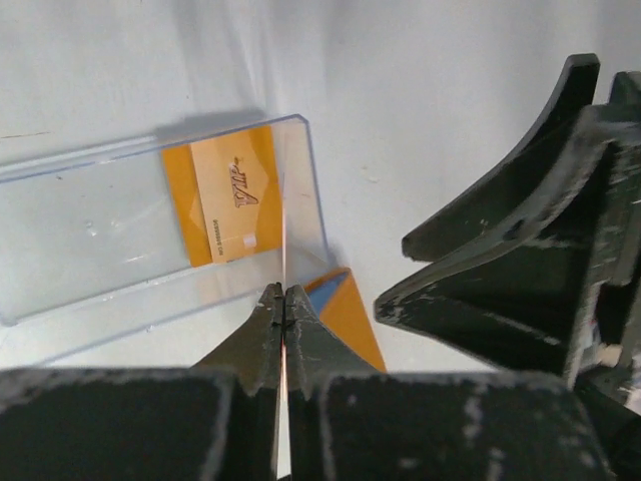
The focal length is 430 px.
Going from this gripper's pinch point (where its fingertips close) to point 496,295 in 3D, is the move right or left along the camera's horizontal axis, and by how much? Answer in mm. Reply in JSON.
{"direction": "right", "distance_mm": 77}

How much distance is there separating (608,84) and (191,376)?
1.626ft

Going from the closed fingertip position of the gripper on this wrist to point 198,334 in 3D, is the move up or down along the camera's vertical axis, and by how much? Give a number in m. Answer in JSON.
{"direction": "down", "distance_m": 0.048}

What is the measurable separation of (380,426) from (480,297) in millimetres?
149

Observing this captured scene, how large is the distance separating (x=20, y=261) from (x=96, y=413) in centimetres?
26.6

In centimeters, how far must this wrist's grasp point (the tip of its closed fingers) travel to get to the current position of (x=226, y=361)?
6.8

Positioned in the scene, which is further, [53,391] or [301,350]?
[301,350]

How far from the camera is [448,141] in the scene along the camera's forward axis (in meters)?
0.356

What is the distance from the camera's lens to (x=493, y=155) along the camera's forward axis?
0.380 meters

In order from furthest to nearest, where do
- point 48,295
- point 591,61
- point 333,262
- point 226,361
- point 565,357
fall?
point 333,262
point 48,295
point 591,61
point 565,357
point 226,361

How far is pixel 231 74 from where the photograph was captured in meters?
0.269

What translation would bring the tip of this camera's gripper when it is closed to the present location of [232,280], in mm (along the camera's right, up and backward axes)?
(-51, -9, -156)

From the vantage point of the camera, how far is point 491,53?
0.352 metres

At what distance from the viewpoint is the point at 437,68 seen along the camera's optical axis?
0.334 meters

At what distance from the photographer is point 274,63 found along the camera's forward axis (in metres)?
0.279

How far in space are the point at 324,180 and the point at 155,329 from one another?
158 millimetres

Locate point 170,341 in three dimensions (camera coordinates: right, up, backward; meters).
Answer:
(-0.106, -0.071, -0.296)

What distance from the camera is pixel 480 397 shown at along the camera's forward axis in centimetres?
3.4

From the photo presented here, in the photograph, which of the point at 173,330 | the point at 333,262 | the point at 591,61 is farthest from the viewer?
the point at 333,262

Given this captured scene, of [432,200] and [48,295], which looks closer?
[48,295]

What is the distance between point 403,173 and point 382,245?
59 millimetres

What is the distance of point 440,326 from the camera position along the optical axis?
18.5 cm

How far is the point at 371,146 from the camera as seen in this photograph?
0.326 metres

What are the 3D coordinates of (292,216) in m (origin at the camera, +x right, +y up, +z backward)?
(-0.020, 0.017, -0.313)

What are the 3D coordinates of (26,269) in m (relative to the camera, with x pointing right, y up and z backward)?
(-0.176, -0.017, -0.245)

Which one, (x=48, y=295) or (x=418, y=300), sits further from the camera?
(x=48, y=295)

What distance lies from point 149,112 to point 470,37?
0.247 m
